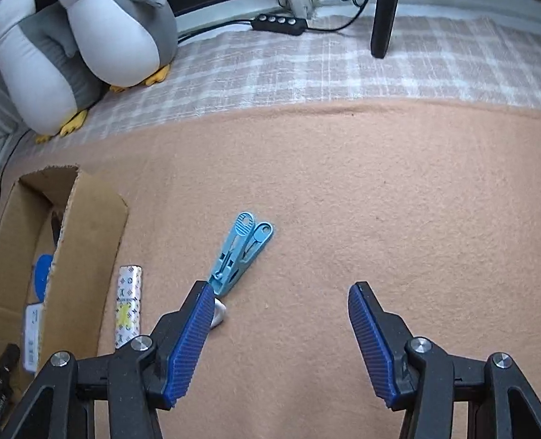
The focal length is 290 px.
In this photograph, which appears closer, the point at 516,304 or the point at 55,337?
the point at 516,304

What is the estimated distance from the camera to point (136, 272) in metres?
0.203

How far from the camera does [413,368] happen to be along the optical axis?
0.067 m

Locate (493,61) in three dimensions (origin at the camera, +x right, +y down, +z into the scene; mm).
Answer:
(216, -154, 190)

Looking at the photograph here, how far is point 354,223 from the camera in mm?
177

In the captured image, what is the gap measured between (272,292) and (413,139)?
143 millimetres

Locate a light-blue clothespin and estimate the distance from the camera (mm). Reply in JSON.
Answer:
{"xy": [238, 253], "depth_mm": 171}

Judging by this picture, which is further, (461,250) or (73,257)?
(73,257)

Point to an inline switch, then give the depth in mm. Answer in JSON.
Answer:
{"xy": [279, 22], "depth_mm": 275}

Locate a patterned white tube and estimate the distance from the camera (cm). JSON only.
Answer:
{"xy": [128, 305], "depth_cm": 19.3}

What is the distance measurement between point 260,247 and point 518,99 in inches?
10.00

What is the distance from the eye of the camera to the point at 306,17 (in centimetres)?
27.6

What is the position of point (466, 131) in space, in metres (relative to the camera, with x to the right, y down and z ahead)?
(0.145, -0.065, 0.174)

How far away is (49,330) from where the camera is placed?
0.147 m

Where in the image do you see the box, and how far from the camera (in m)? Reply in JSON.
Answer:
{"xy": [90, 257], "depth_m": 0.192}

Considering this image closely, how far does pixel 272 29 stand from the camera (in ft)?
0.934

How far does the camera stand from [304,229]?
0.608 feet

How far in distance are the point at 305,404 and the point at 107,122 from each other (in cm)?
36.9

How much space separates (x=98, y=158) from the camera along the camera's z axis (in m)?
0.291

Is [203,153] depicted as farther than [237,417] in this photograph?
Yes

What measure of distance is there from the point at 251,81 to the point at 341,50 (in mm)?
94
